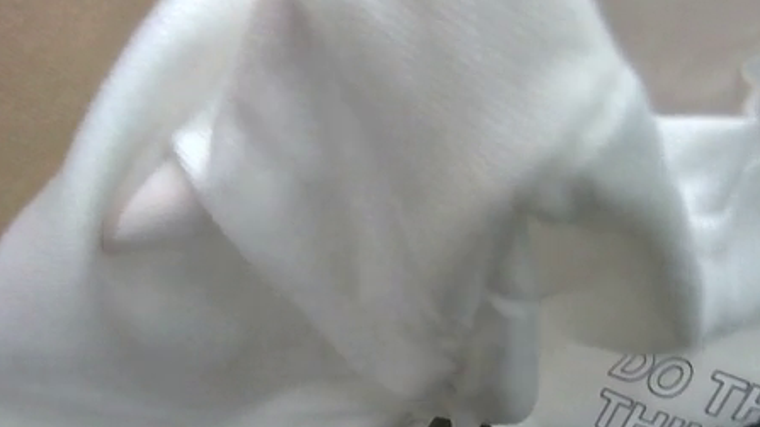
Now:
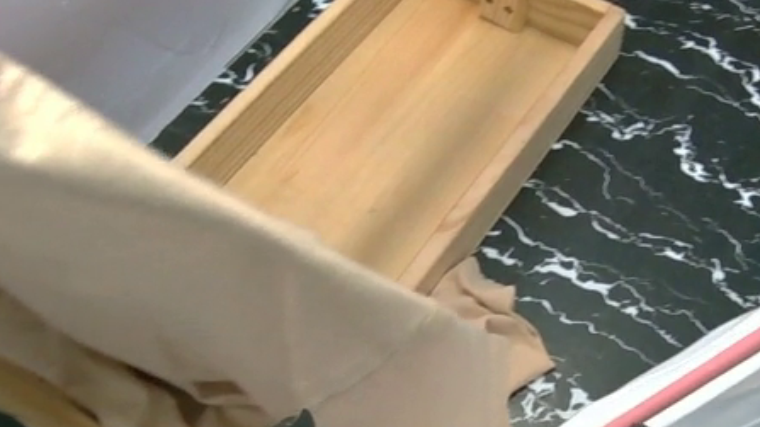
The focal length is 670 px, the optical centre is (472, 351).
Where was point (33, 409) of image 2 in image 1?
out of view
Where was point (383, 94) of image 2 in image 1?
out of view
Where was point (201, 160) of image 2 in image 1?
out of view
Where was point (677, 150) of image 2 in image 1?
out of view
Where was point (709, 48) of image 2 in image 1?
out of view
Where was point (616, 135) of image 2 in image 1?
out of view
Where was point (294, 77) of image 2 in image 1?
out of view
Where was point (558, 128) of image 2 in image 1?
out of view
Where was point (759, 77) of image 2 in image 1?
out of view
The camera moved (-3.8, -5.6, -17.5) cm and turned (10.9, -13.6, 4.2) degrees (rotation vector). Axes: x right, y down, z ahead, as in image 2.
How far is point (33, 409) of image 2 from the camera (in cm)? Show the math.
Same point in image 1: out of view, so can't triangulate
Depth by eye ≈ 36.3 cm
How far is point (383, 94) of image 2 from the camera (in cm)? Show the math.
Same point in image 1: out of view, so can't triangulate
Depth by eye ≈ 62.3 cm
